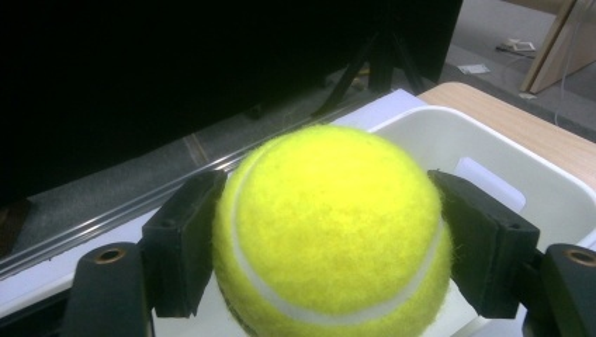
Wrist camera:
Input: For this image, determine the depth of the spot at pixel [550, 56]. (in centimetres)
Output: 129 cm
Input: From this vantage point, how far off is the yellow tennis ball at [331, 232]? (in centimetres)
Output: 6 cm
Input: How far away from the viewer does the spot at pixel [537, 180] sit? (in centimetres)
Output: 14 cm
